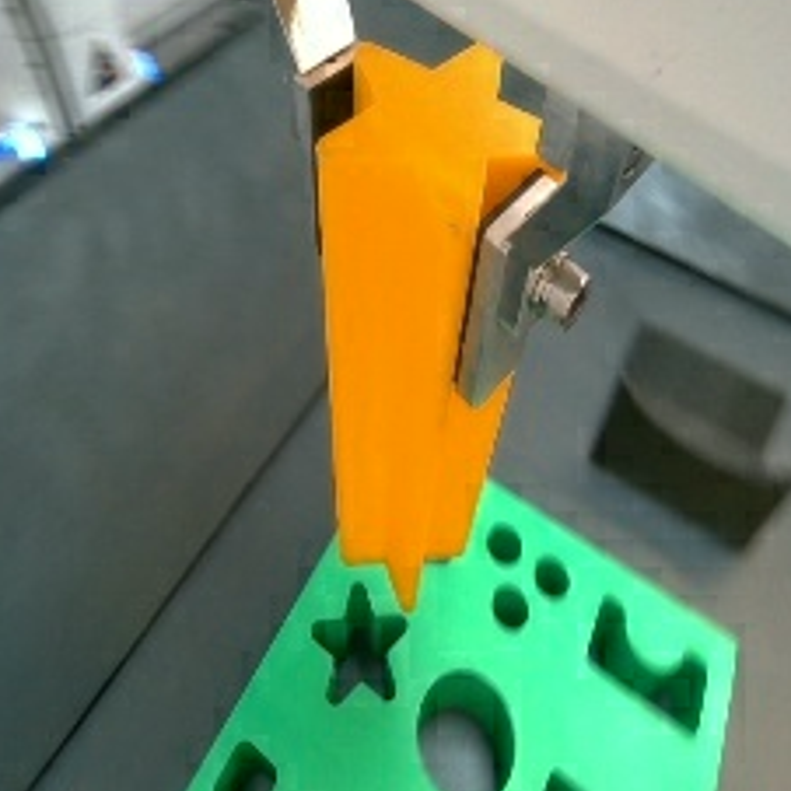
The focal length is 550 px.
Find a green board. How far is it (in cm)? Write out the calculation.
Position in the image: (600, 701)
Opposite edges: (260, 665), (733, 665)
Size in the image = 733 − 260 = 473 px
True size ≈ 27.0 cm
Depth = focal length × true size ÷ size in the image = 550 × 27.0 ÷ 473 = 31.4 cm
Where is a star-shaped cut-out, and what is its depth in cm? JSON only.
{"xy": [362, 642], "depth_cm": 36.1}
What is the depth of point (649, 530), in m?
0.41
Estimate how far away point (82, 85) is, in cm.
50.9
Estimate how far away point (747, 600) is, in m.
0.38
